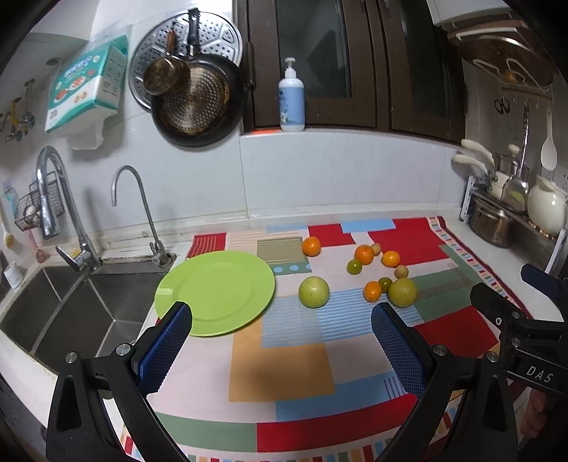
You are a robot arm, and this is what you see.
Operator: hey which is further back, the thin gooseneck tap at (158,250) or the empty green plate at (217,291)
Robot: The thin gooseneck tap
Operator: The small brass saucepan at (165,75): less than 65 centimetres from camera? Reply YES or NO.
Robot: YES
Operator: What depth would a depth sensor at the camera report for the dark round frying pan at (199,103)? I need it in cm. No need to be exact. Don't use digits.
Robot: Thirty-six centimetres
